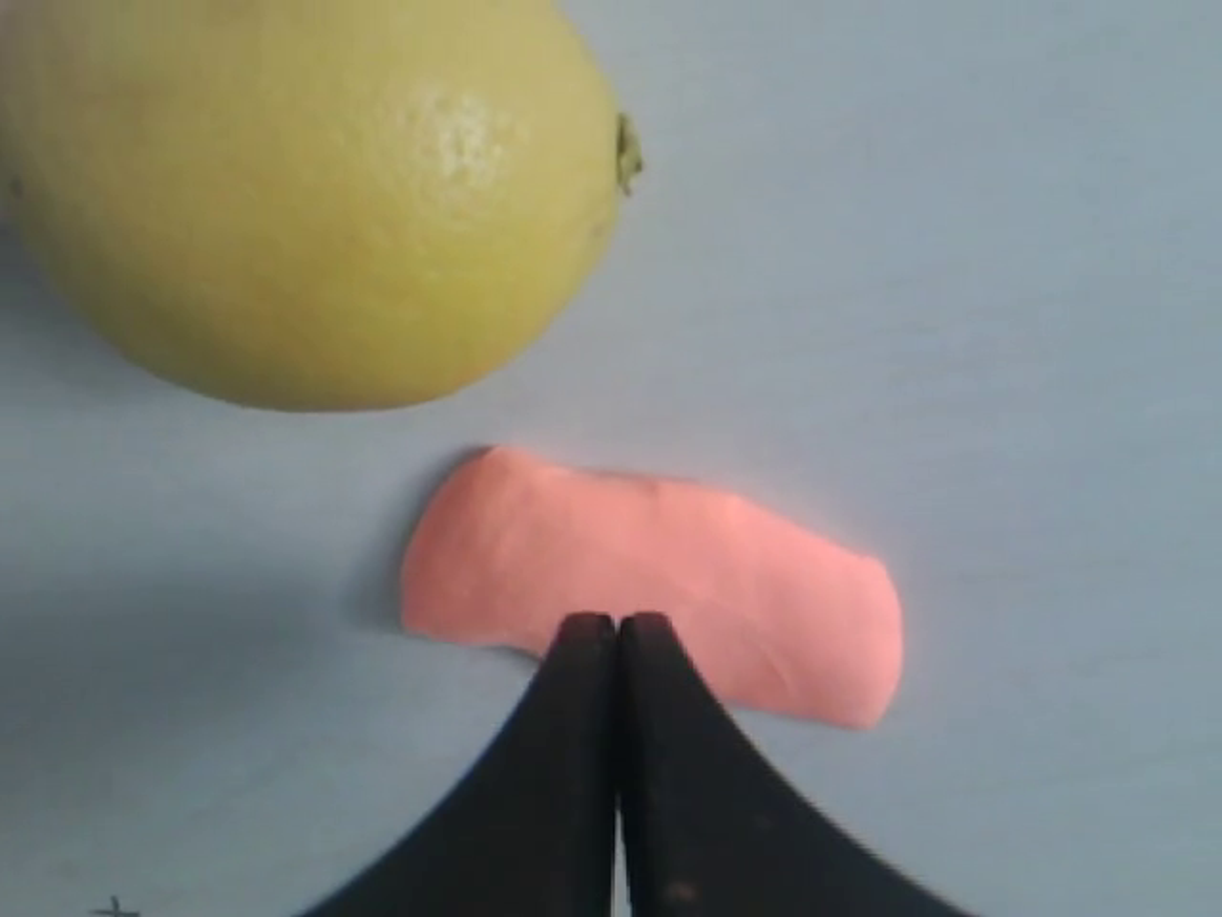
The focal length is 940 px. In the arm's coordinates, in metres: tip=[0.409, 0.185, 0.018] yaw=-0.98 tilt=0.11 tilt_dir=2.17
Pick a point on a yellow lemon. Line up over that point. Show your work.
Yellow lemon: pixel (314, 191)
Where the gripper would land: (634, 581)
Offset right in the picture ≈ -0.030 m
Offset up in the picture ≈ 0.062 m
Picture right, in the arm's axes = (cos(yaw), sin(yaw)) = (cos(-0.98), sin(-0.98)) = (0.557, -0.830)
Picture up, in the arm's axes = (-sin(yaw), cos(yaw)) = (0.830, 0.557)
Move = offset right × picture right + offset up × picture up = -0.030 × (0.557, -0.830) + 0.062 × (0.830, 0.557) = (0.035, 0.059) m
Goal = tip + move = (0.409, 0.185) + (0.035, 0.059) = (0.444, 0.244) m
Distance to move = √(0.035² + 0.059²) = 0.069 m
Already lined up (within 0.02 m)? 0.069 ≥ 0.02, so no
